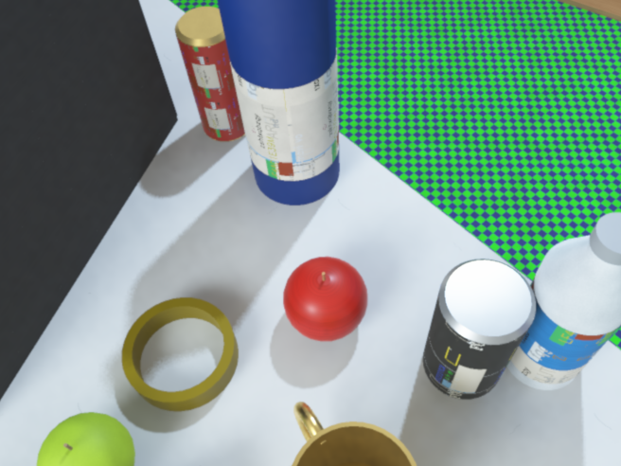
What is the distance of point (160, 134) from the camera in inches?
26.22

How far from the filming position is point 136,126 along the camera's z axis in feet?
2.030

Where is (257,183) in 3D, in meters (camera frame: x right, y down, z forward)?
(-0.052, -0.050, 0.629)

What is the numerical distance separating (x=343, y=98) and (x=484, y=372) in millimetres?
1288

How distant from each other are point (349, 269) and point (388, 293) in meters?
0.068

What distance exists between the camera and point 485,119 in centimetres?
158.5

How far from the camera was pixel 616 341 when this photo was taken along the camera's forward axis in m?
1.239

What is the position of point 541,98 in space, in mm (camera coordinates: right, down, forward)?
(603, -349, 1614)

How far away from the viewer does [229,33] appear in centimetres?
47.1

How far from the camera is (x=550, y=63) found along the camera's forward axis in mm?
1683

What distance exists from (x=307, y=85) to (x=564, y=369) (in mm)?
296

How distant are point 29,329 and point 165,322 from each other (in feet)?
0.370

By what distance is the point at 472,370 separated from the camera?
447mm

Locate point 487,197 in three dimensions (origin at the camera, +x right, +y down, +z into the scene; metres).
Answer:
(0.415, -0.083, 1.452)

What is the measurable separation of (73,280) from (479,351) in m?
0.375

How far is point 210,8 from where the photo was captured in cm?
58.4

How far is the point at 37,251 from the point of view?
0.525 m
